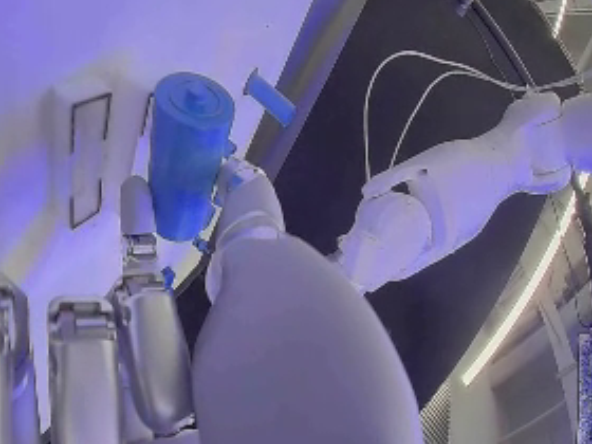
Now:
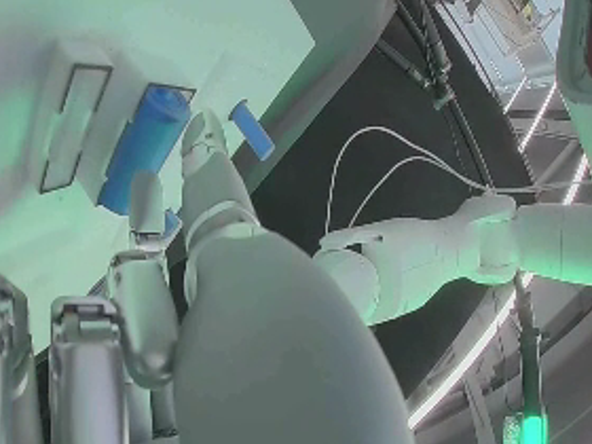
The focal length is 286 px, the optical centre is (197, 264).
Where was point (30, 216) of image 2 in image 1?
[67, 252]
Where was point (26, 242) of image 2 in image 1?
[72, 272]
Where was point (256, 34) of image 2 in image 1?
[253, 2]
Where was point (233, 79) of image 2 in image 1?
[239, 53]
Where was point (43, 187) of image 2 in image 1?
[73, 222]
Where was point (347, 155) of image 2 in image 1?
[376, 91]
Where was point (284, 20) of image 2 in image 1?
out of view
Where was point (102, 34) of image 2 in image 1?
[95, 64]
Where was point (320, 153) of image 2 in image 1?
[350, 95]
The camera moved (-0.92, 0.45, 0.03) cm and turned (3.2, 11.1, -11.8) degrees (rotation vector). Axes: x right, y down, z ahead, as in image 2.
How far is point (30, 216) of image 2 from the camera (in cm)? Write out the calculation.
In image 1: (67, 252)
Lens distortion: too large to triangulate
Depth by eye: about 14.4 cm
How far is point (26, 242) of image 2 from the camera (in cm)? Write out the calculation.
In image 1: (72, 272)
Lens distortion: too large to triangulate
Depth by eye: about 15.7 cm
